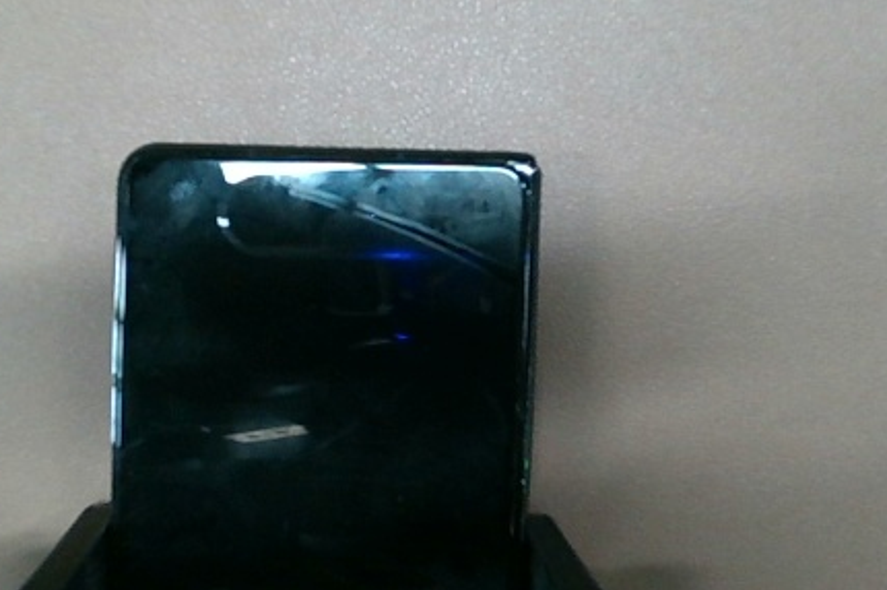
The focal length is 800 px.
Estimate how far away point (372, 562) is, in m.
0.14
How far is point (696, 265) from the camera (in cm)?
14.0
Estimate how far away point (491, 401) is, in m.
0.13
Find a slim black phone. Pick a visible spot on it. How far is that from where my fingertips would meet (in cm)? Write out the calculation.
Where the fingertips would meet: at (321, 538), depth ≈ 16.4 cm
Slim black phone: at (322, 353), depth ≈ 13.3 cm
Ahead = object depth - fingertip depth = 13.3 - 16.4 = -3.1 cm
Right of the fingertips ≈ 0.2 cm
Down from the fingertips ≈ -4.3 cm
Total distance = √(ahead² + right² + down²) = √((-3.1)² + 0.2² + (-4.3)²) = 5.3 cm
